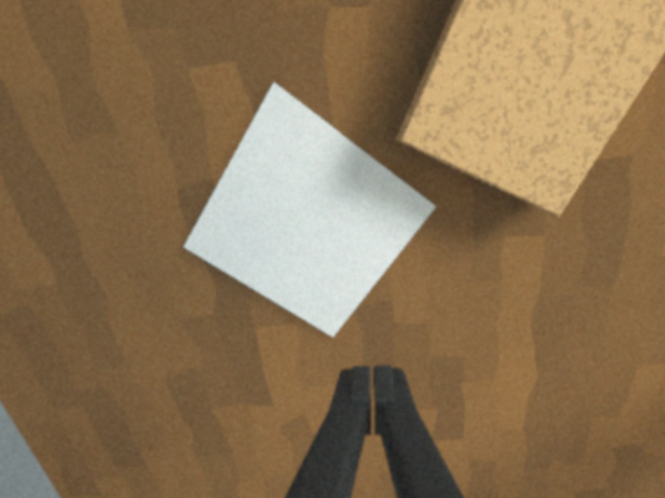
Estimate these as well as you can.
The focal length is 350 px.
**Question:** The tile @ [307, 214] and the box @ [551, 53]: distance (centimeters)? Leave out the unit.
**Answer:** 13.4

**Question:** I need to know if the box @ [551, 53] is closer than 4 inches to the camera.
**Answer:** no

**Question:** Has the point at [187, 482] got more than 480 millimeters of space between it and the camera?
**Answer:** no

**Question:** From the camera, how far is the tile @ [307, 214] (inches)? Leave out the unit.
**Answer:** 8.0

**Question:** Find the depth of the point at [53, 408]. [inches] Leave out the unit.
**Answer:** 10.5

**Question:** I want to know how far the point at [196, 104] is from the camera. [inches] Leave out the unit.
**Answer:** 7.7

